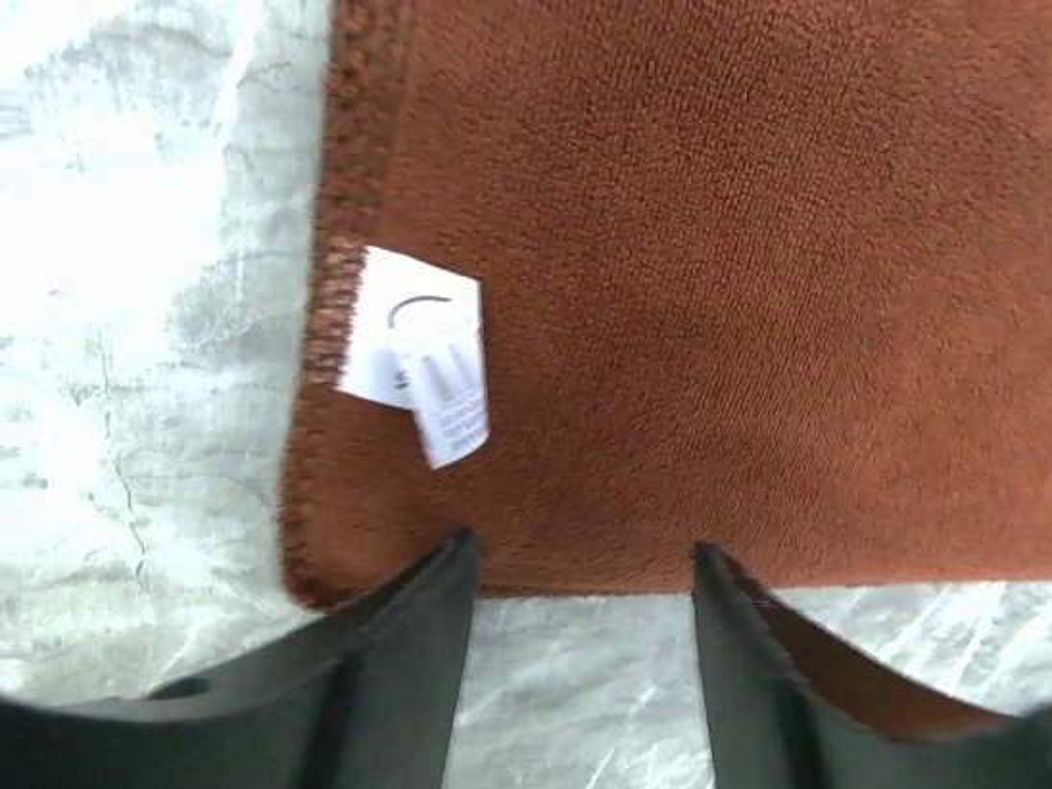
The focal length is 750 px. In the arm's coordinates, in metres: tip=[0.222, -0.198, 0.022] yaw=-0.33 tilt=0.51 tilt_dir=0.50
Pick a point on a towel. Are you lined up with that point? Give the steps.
Towel: at (855, 283)
Where the gripper would land: (565, 525)
Offset right in the image ~ 0.059 m
Offset up in the image ~ 0.048 m
Image right, in the arm's axes = (cos(yaw), sin(yaw)) = (cos(-0.33), sin(-0.33)) = (0.946, -0.324)
Image up, in the arm's axes = (-sin(yaw), cos(yaw)) = (0.324, 0.946)
Move = offset right * image right + offset up * image up = 0.059 * (0.946, -0.324) + 0.048 * (0.324, 0.946) = (0.071, 0.026) m
New position = tip + move = (0.222, -0.198) + (0.071, 0.026) = (0.293, -0.172) m
Distance to move = sqrt(0.071**2 + 0.026**2) = 0.076 m
Lined up (within 0.02 m)? 0.076 >= 0.02, so no
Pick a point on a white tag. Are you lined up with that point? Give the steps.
White tag: at (415, 331)
Where the gripper would land: (565, 525)
Offset right in the image ~ -0.025 m
Offset up in the image ~ 0.046 m
Image right, in the arm's axes = (cos(yaw), sin(yaw)) = (cos(-0.33), sin(-0.33)) = (0.946, -0.324)
Image up, in the arm's axes = (-sin(yaw), cos(yaw)) = (0.324, 0.946)
Move = offset right * image right + offset up * image up = -0.025 * (0.946, -0.324) + 0.046 * (0.324, 0.946) = (-0.009, 0.052) m
New position = tip + move = (0.222, -0.198) + (-0.009, 0.052) = (0.213, -0.146) m
Distance to move = sqrt((-0.009)**2 + 0.052**2) = 0.053 m
Lined up (within 0.02 m)? 0.053 >= 0.02, so no
